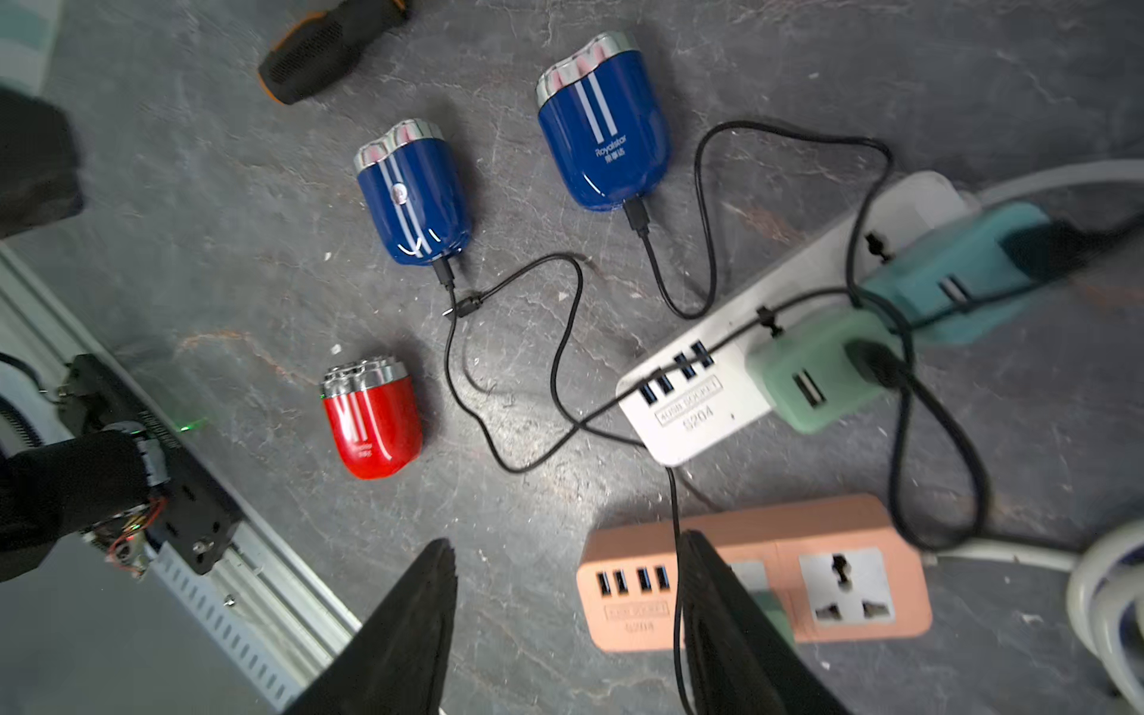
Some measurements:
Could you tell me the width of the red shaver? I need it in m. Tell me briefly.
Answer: Looks like 0.052 metres.
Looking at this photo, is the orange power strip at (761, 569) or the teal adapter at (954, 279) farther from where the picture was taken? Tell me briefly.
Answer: The orange power strip lies farther out.
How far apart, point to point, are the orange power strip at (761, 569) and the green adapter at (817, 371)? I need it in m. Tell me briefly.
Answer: About 0.110 metres.
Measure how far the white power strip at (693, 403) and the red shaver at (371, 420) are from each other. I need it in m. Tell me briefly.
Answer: They're about 0.184 metres apart.
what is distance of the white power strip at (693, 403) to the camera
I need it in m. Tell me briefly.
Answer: About 0.192 metres.
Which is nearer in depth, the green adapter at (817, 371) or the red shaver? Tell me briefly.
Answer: I'd say the green adapter.
